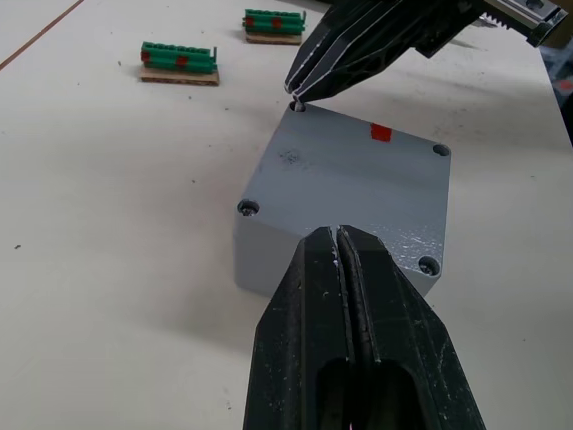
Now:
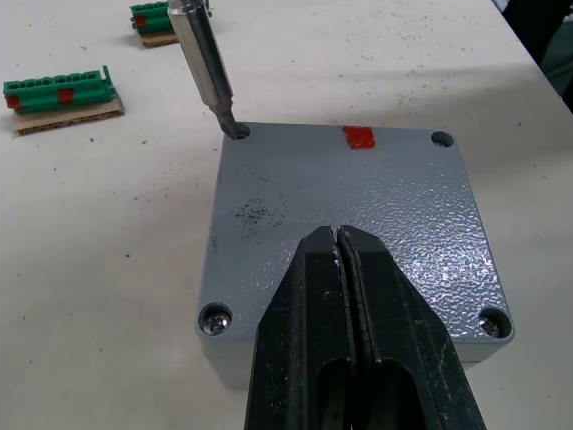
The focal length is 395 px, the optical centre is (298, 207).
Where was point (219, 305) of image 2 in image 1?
[253, 202]
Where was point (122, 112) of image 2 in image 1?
[217, 84]
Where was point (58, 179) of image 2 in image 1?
[160, 117]
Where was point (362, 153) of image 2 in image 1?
[378, 143]
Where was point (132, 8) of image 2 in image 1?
[246, 10]
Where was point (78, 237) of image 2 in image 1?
[163, 158]
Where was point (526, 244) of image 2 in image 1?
[497, 263]
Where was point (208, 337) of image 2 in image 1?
[241, 216]
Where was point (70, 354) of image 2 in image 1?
[139, 228]
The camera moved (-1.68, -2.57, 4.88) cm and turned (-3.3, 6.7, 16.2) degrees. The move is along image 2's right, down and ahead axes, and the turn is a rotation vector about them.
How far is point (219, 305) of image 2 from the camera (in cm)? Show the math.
Same point in image 1: (253, 202)
Lens distortion: small
With the camera's turn undone = (253, 202) rotated by (3.3, -6.7, -16.2) degrees = (203, 199)
Shift in y = 199 − 305 = -106 px
Pixels from centre = 199 − 207 = -8 px
Depth = (focal length × move down − pixels from centre × move ahead) / shift = (395 × (-2.57) − (-8) × 4.88) / (-106) = (-1015.15 − (-39.04)) / (-106) = -976.11 / (-106) = 9.2 cm
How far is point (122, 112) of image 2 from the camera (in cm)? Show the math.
Same point in image 1: (217, 84)
Lens distortion: small
With the camera's turn undone = (217, 84) rotated by (3.3, -6.7, -16.2) degrees = (129, 90)
Shift in y = 90 − 112 = -22 px
Pixels from centre = 90 − 207 = -117 px
Depth = (focal length × move down − pixels from centre × move ahead) / shift = (395 × (-2.57) − (-117) × 4.88) / (-22) = (-1015.15 − (-570.96)) / (-22) = -444.19 / (-22) = 20.2 cm
